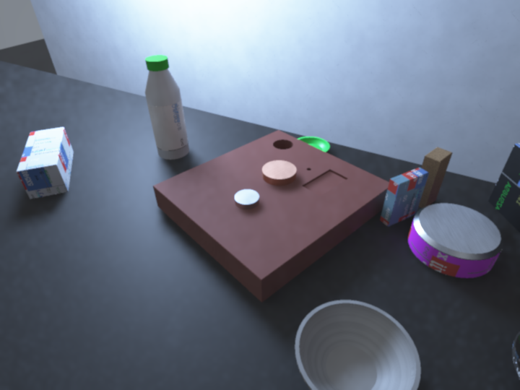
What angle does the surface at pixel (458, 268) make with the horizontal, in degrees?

90

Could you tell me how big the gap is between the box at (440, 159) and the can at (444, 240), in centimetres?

2.6

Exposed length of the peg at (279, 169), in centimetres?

1.0

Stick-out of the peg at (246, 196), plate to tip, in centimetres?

0.8

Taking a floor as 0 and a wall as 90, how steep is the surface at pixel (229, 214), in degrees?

0

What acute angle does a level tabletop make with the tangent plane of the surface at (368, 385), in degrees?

1

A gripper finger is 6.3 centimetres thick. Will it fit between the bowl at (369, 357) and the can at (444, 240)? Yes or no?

yes

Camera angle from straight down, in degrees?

53

